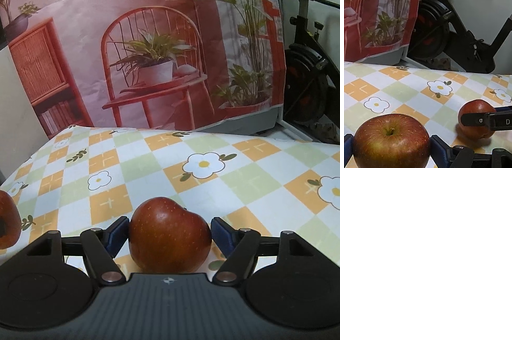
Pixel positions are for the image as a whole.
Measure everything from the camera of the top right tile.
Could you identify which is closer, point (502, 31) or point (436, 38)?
point (502, 31)

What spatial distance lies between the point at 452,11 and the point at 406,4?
1.130ft

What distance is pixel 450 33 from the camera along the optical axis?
52.17 inches

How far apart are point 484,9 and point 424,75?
3.933 ft

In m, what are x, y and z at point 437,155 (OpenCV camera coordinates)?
(0.008, 0.050, 0.125)

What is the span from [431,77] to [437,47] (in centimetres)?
98.3

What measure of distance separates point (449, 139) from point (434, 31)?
45.41 inches

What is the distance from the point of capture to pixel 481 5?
1368mm

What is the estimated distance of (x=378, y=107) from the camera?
0.302 meters

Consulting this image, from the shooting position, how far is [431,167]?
231 millimetres

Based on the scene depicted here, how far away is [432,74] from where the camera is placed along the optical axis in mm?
453

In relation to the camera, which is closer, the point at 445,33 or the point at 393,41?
the point at 393,41

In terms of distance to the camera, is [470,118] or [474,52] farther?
[474,52]

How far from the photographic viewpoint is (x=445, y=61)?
4.910 ft

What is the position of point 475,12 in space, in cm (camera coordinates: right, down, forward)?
(41.0, -58.9, 141.2)

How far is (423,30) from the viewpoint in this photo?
53.61 inches

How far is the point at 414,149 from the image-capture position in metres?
0.125
